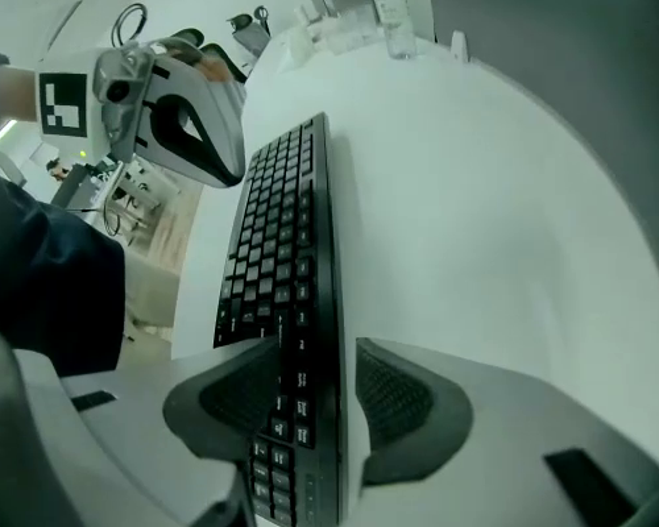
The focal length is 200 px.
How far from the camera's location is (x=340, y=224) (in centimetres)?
20.1

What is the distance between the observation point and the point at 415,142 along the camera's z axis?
207 millimetres

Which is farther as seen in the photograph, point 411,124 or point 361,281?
point 411,124

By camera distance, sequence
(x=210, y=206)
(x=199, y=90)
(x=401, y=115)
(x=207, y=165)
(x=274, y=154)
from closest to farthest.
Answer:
(x=199, y=90) → (x=207, y=165) → (x=274, y=154) → (x=401, y=115) → (x=210, y=206)

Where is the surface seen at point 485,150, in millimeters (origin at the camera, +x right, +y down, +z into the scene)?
(178, -120, 173)

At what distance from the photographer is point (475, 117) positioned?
7.53 inches

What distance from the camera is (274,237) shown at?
15.8 centimetres

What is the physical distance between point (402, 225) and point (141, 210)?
4.033m

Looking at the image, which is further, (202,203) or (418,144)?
(202,203)

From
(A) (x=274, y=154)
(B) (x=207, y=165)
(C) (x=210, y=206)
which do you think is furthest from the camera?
(C) (x=210, y=206)

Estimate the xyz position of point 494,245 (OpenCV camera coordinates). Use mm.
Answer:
(141, -12, 145)

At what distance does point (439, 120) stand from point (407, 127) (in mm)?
44

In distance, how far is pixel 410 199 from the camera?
0.608 ft

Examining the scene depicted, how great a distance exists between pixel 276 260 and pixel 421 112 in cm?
27.9

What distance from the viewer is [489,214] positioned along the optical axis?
15.4 cm

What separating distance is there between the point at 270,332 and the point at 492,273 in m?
0.178

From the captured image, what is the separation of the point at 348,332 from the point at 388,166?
0.180 m

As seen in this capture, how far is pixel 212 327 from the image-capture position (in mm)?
206

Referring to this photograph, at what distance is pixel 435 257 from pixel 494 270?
5.1cm

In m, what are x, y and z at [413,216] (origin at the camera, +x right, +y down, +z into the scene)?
(0.079, -0.043, 0.178)

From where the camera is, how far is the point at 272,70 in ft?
1.876

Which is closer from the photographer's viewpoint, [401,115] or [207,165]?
[207,165]

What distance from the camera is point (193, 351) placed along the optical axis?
0.662ft
